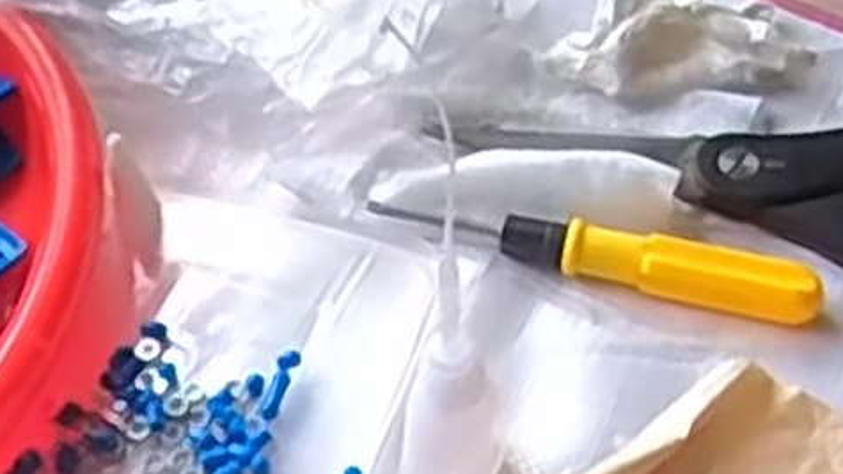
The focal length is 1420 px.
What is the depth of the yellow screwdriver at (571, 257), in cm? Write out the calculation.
Edge pixels: (367, 205), (822, 300)
Real size across the line of sight ≈ 14.9 cm
Size in the image = √((822 - 367)² + (300 - 205)²) = 465 px
Distance from the camera = focal length × real size / size in the image = 1420 × 14.9 / 465 = 45.5 cm
